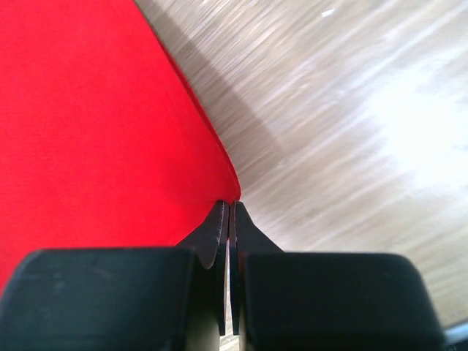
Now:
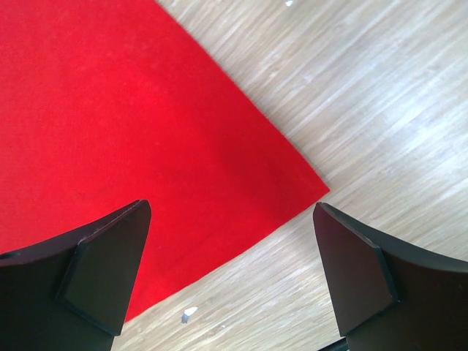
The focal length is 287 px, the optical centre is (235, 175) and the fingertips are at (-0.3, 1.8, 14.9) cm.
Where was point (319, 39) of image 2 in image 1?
[357, 52]
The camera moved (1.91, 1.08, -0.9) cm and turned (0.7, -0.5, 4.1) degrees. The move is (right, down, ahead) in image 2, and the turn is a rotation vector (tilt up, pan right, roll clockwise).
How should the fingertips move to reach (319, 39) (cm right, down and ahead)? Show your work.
In image 1: (357, 52)
Lens distortion: small
Corrected for the turn = (357, 52) rotated by (-0.7, 0.5, -4.1) degrees = (350, 47)
Parallax in x = 350 - 319 = 31 px
Pixels from centre = 350 - 235 = 115 px
Depth = (focal length × move right - pixels from centre × move ahead) / parallax = (287 × 1.91 - 115 × (-0.9)) / 31 = (548.17 - (-103.5)) / 31 = 651.67 / 31 = 21.0 cm
Right of the camera ≈ 6.2 cm
Down from the camera ≈ -10.1 cm
Offset = (right, down, depth) - fingertips = (6.2, -10.1, 21.0) - (-0.3, 1.8, 14.9) = (6.5, -11.9, 6.1) cm
Between the fingers? no
